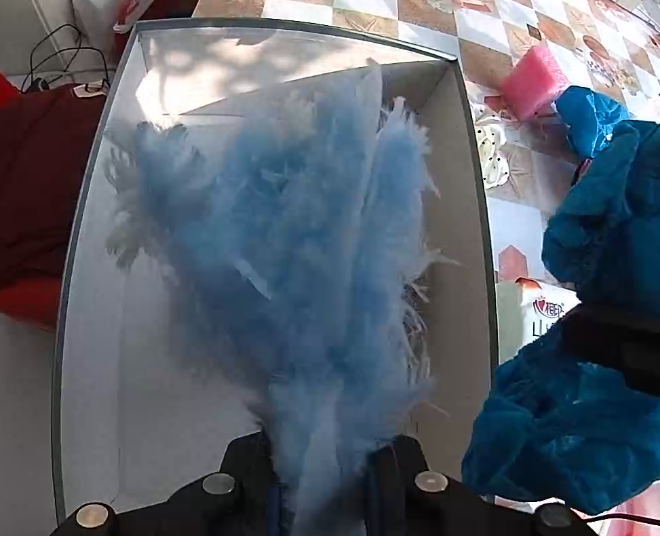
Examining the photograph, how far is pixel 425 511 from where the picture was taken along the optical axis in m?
0.070

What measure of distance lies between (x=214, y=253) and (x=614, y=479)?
12.1cm

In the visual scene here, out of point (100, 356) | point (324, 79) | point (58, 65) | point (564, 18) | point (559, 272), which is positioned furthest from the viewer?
point (58, 65)

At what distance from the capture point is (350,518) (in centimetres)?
8.1

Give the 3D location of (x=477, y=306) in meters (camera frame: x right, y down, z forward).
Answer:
(0.076, 0.019, 0.205)

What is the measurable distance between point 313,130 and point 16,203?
0.595 metres

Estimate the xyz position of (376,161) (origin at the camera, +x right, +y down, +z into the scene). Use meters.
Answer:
(0.010, -0.023, 0.087)

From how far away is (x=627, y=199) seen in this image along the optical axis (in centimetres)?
8.9

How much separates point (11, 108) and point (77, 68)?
517 millimetres

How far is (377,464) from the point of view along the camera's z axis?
3.26 inches

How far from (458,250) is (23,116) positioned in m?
0.647

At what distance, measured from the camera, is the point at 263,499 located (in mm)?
73

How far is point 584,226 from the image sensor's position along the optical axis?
0.096 meters

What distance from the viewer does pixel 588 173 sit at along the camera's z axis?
3.85 inches

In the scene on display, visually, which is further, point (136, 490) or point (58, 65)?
point (58, 65)

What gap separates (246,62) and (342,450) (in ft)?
0.820

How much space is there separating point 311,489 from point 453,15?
472 mm

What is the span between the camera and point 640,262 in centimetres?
8.8

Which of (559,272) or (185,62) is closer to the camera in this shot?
(559,272)

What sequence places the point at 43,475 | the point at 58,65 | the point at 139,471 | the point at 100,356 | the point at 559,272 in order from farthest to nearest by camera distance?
the point at 58,65
the point at 43,475
the point at 139,471
the point at 100,356
the point at 559,272

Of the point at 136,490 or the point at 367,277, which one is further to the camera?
the point at 136,490

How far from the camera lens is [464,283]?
0.222 m

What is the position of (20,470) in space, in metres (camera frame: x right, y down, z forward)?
(-0.672, 0.424, 0.636)
